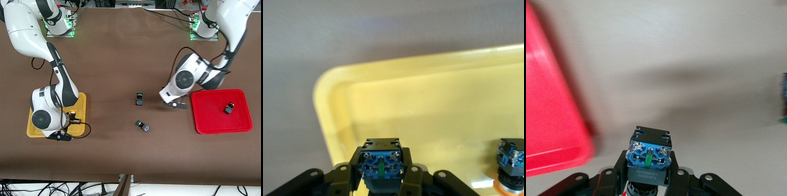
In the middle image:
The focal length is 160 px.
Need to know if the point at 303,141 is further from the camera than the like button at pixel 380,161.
Yes
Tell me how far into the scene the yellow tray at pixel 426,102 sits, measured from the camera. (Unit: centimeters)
Roughly 19.9 centimeters
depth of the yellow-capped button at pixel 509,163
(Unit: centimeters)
Roughly 20.6 centimeters
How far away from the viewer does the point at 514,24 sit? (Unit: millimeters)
Roughly 174 millimeters
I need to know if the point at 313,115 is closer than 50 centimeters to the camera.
Yes
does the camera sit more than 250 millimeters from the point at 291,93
No
